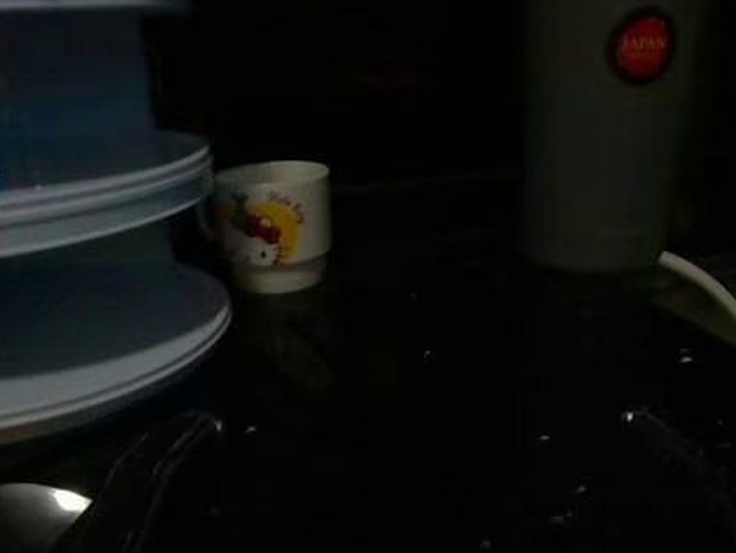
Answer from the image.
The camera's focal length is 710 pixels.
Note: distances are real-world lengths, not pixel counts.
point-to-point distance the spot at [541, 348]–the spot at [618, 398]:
6.5 centimetres.
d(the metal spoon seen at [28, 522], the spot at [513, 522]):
18.5 centimetres.
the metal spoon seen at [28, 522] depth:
25.8 centimetres.
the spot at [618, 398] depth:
35.5 centimetres.
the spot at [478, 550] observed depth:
25.9 centimetres.
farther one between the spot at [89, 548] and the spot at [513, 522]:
The spot at [513, 522].
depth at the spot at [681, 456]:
9.1 centimetres.
